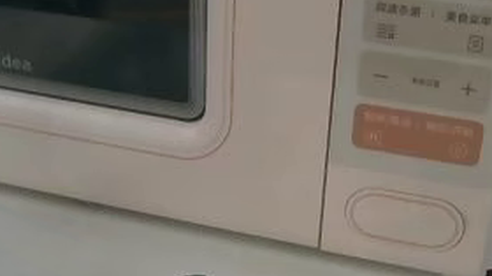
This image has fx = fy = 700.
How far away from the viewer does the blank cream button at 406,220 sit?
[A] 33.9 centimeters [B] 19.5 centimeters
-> A
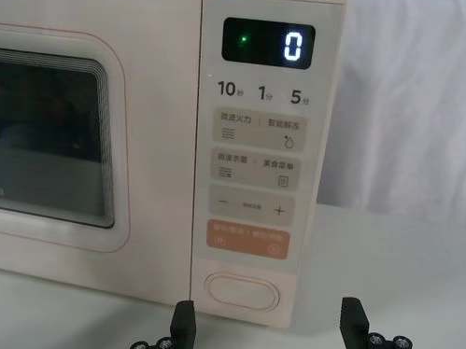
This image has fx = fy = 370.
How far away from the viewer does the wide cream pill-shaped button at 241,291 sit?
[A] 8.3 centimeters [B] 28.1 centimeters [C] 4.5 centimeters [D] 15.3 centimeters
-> B
